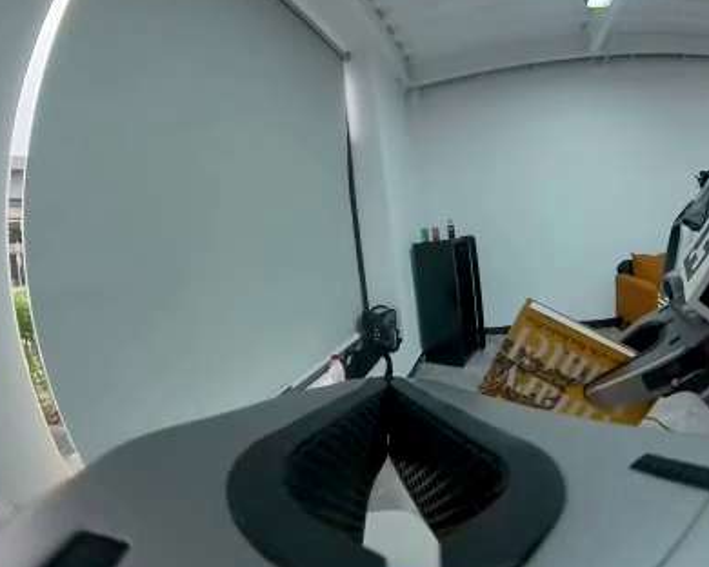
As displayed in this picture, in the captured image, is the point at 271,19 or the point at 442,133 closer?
the point at 271,19

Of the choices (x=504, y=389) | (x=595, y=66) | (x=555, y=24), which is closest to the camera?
(x=504, y=389)

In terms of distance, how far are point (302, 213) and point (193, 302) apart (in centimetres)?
70.8

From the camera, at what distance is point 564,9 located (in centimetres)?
115.5

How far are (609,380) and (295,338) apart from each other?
1228 millimetres

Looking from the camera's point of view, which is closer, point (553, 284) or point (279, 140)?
point (279, 140)

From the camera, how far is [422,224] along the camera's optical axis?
8.149 ft

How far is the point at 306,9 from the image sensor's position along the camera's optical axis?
1.160m

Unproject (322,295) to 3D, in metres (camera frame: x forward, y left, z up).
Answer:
(1.506, 0.173, -0.066)

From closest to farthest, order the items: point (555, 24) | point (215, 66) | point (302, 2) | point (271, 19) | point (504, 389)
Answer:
point (504, 389)
point (215, 66)
point (271, 19)
point (302, 2)
point (555, 24)

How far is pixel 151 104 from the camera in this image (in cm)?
63.2

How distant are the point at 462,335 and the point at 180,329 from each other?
187.8cm

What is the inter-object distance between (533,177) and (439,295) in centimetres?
141.2

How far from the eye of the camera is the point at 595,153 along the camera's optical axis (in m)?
1.737

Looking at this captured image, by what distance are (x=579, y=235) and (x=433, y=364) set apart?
1.748 m

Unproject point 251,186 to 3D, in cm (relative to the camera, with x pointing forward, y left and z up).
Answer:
(103.9, 42.3, 38.3)

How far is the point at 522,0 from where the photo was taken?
117.3 cm

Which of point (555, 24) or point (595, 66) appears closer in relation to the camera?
point (555, 24)

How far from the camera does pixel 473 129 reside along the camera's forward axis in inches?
85.90

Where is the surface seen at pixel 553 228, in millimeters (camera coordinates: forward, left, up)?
(2064, -1791, 456)

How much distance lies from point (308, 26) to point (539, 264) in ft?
8.727

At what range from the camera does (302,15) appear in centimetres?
117.7

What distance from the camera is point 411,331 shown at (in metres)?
2.081
